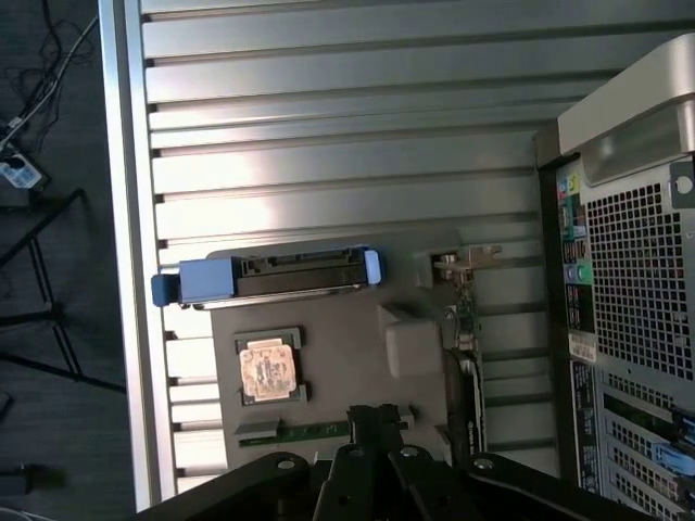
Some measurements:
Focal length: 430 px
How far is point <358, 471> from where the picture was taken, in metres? 0.095
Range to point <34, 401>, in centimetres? 119.6
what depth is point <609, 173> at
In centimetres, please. 28.4
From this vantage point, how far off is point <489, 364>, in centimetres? 37.2
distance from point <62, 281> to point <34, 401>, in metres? 0.348
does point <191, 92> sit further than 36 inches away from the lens No.
